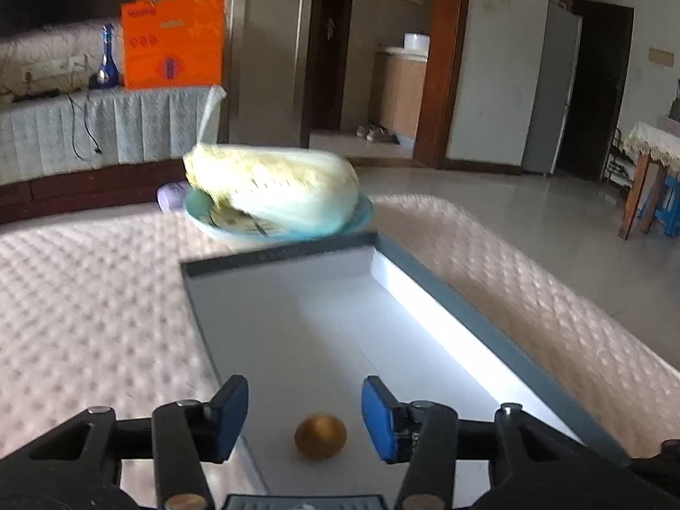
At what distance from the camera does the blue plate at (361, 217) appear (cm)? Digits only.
41.1
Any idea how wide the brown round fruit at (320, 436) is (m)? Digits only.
0.028
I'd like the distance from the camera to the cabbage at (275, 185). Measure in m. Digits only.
0.385
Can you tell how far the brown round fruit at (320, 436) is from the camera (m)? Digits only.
0.194
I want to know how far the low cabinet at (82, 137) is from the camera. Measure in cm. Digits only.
136.5
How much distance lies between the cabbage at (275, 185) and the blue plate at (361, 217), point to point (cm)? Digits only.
9.5
